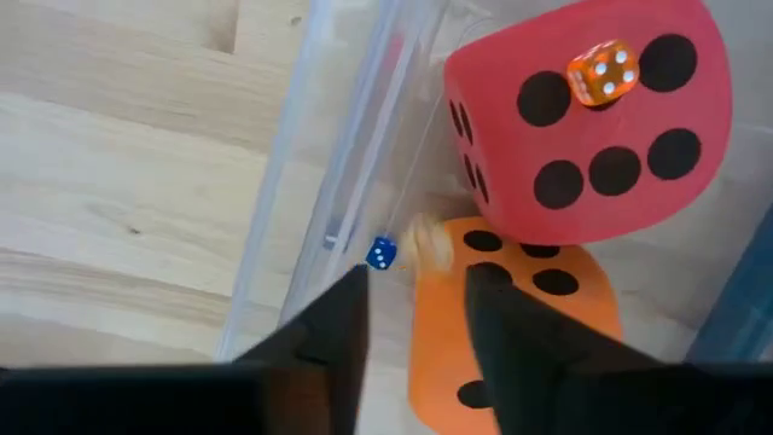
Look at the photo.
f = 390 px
In the image, should the small orange translucent die at (602, 71) move up or down to reach the red die at (583, 173)? Down
To narrow the gripper's gap from the red die at (583, 173), is a move to the left or to the right needed? Right
Moving 2 inches along the pointing direction, do the gripper's fingertips overshoot the red die at (583, 173)? Yes
Give the sideways direction in the photo in which the small orange translucent die at (602, 71) must be moved to align with the gripper. Left
